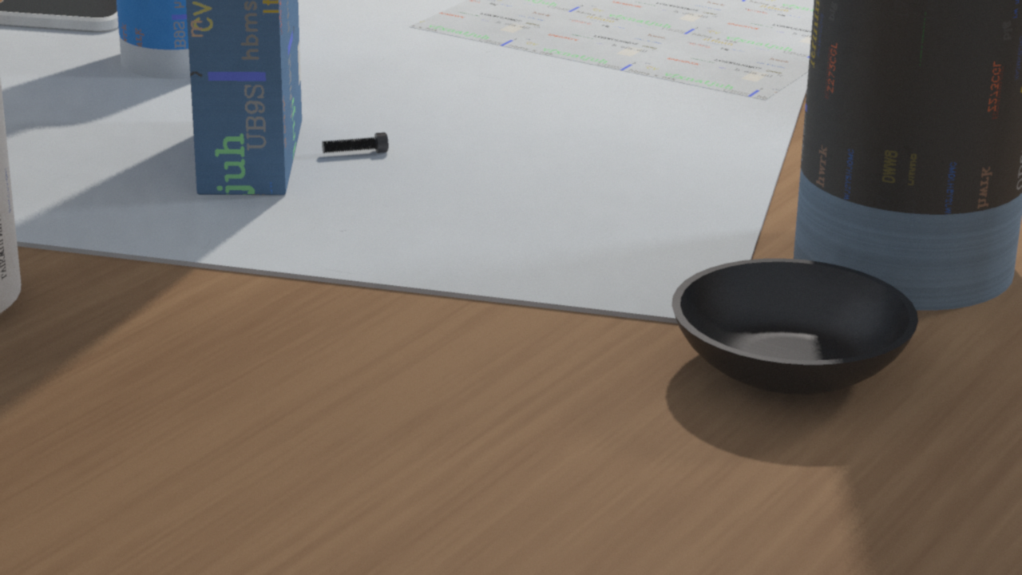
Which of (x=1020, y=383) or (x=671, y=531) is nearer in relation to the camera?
(x=671, y=531)

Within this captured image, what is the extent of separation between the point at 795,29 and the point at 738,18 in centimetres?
3.4

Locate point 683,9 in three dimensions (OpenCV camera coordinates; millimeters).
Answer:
(95, -154, 1113)

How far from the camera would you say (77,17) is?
41.75 inches

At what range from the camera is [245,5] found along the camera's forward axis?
825 mm

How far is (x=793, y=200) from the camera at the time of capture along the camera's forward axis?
0.870 metres

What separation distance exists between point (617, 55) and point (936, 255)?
1.035 ft

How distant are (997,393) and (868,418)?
5.3 cm

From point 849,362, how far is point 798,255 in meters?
0.131

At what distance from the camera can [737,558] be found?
2.006 feet

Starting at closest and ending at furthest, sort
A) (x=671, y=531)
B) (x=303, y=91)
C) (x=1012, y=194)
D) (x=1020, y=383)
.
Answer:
(x=671, y=531) < (x=1020, y=383) < (x=1012, y=194) < (x=303, y=91)

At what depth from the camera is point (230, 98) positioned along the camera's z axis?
0.843 meters

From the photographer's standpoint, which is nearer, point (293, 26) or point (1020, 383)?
point (1020, 383)

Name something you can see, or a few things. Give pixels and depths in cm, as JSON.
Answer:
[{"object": "bolt", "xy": [358, 144], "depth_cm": 90.3}]

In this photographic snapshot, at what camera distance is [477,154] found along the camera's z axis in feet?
2.983

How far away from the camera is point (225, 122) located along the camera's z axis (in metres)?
0.847

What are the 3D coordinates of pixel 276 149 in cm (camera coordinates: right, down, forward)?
(-10.0, -5.9, 85.3)

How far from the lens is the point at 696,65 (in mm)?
1027
